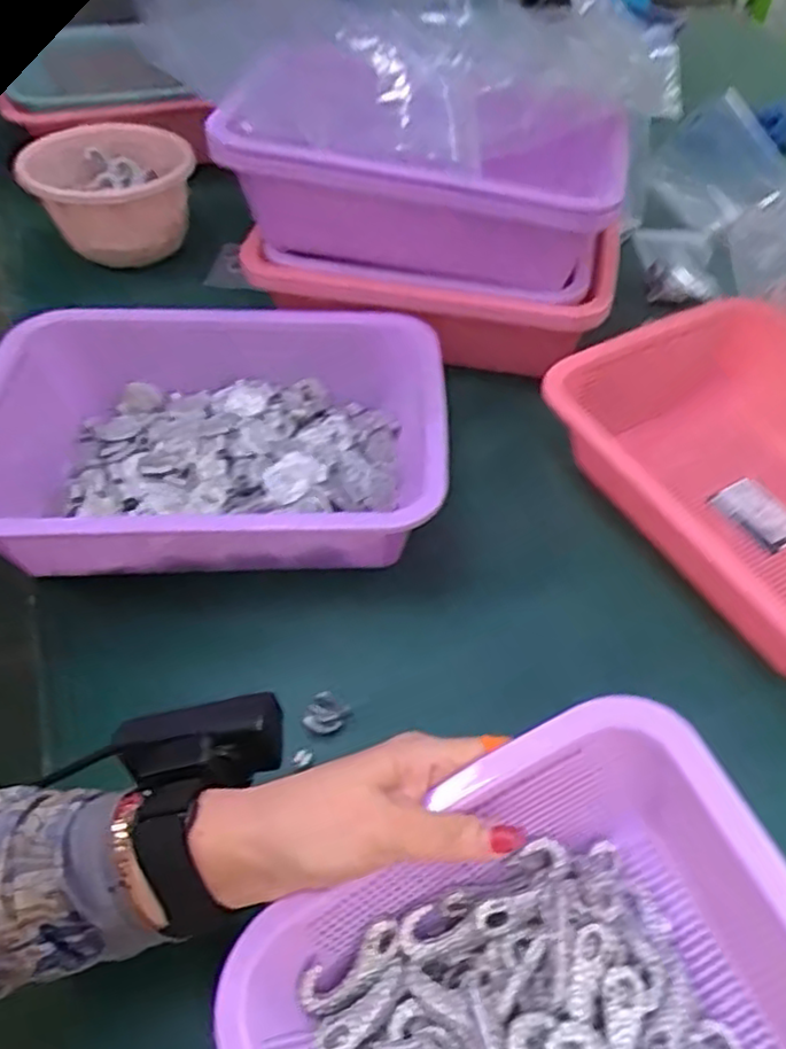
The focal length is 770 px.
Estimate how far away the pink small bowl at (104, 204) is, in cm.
74.8
